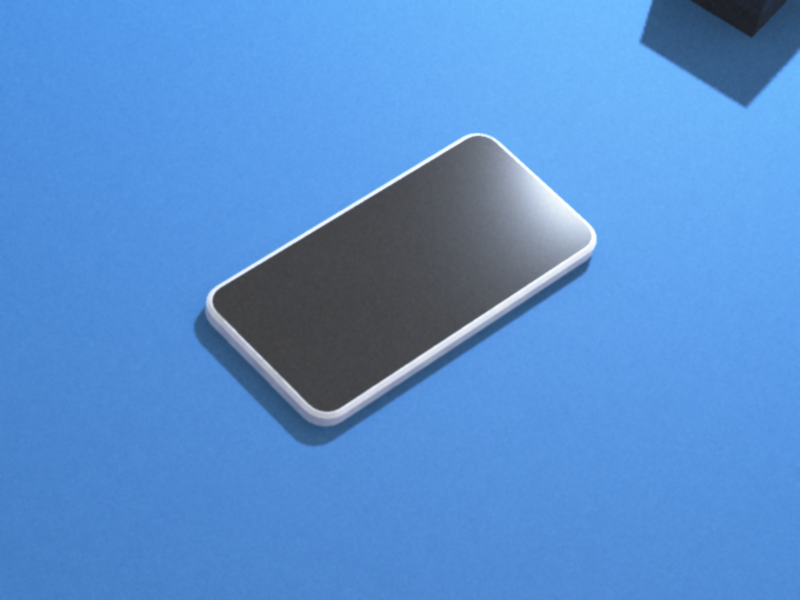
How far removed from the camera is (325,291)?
1019 millimetres

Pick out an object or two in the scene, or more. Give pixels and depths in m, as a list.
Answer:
- phone (399, 278): 1.029 m

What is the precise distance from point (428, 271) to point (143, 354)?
12.1cm

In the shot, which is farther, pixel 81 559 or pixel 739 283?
pixel 739 283

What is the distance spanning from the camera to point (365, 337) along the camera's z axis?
1008 millimetres

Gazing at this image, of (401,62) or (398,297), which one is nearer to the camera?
(398,297)

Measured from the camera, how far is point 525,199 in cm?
106.4

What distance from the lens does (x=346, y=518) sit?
3.167ft

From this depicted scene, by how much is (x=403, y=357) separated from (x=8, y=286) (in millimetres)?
156

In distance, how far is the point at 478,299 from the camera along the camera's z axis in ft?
3.374

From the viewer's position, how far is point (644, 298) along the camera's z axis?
105.2cm

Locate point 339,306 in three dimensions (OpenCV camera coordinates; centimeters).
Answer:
(-2.4, 0.3, 101.5)

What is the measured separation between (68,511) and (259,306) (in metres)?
0.117

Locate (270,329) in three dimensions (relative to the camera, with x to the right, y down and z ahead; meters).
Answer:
(-0.050, 0.011, 1.003)

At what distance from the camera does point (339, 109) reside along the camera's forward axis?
3.577 ft

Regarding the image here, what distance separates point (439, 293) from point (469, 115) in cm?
10.6

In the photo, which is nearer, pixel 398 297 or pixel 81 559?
pixel 81 559

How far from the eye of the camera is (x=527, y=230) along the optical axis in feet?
3.459
